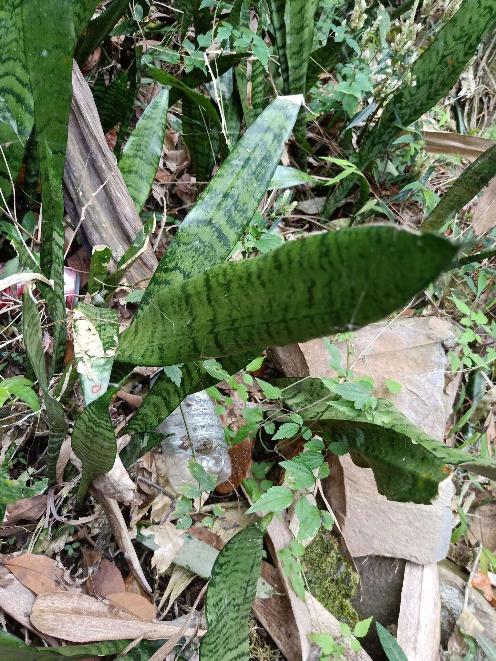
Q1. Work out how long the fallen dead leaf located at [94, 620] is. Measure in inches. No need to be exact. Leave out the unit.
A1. 6

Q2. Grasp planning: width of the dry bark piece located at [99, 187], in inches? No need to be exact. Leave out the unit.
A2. 3

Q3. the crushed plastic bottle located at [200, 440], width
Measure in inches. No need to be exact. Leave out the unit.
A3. 3

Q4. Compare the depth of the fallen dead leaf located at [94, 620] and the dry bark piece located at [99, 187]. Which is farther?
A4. dry bark piece

